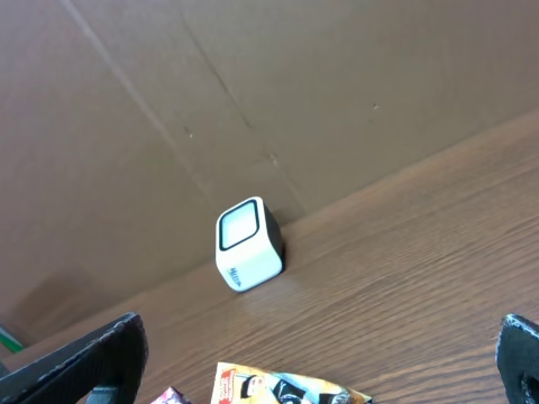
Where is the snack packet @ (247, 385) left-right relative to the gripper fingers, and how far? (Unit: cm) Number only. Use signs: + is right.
-5.7

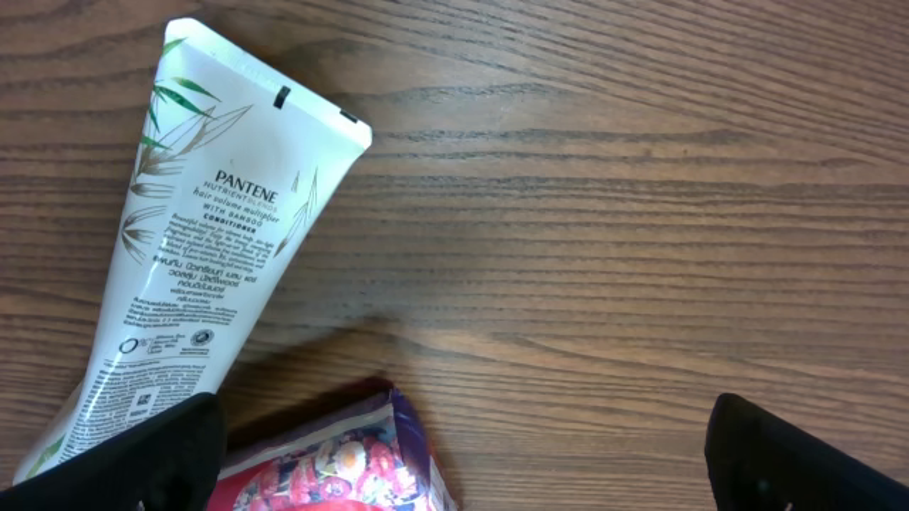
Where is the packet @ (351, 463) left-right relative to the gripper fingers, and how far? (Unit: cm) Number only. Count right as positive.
-4.1

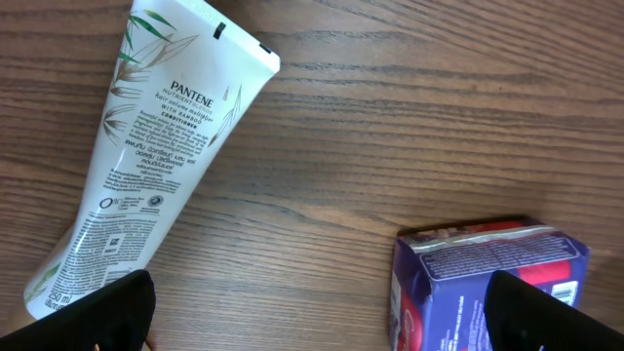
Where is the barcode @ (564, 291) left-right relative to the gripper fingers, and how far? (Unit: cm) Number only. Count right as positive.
17.0

